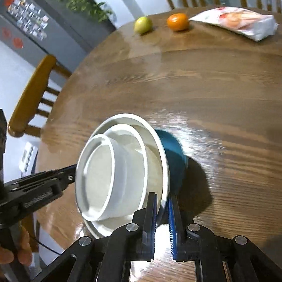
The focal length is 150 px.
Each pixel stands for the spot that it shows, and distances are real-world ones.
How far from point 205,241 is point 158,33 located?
502 mm

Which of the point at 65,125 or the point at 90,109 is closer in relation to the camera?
the point at 90,109

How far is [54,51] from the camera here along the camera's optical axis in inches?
42.47

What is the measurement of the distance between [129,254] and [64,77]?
2.733 feet

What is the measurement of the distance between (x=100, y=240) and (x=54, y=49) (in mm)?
1534

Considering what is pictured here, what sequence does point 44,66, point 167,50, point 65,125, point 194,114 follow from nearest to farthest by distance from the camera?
point 194,114 → point 167,50 → point 65,125 → point 44,66

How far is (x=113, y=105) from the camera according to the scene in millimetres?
325

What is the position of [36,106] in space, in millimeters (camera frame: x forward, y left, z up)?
(544, 456, 158)

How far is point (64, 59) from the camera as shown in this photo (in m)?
1.180

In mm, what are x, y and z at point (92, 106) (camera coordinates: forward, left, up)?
(367, 122, 88)

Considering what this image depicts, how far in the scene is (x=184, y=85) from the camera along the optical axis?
0.258 metres

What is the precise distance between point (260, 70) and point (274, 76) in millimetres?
30

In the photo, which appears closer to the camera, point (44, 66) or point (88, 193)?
point (88, 193)

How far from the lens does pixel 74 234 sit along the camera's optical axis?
25.0 cm

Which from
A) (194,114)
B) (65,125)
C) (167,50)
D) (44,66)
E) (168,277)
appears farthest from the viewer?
(44,66)

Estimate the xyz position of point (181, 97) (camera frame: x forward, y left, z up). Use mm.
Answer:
(251, -67, 76)

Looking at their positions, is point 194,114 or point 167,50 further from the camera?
point 167,50

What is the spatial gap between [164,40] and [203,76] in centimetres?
19.7

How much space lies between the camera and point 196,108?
22.8 cm

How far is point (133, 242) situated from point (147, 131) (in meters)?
0.100

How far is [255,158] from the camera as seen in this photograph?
159 mm

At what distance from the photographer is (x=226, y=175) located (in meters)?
0.170

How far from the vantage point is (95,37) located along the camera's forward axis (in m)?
1.121
